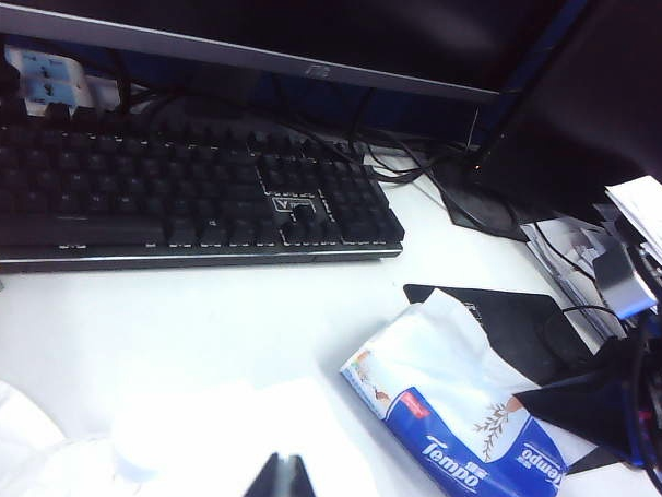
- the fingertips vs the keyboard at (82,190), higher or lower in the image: lower
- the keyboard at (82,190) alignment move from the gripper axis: 17 cm left, then 4 cm down
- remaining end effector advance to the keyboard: 26 cm
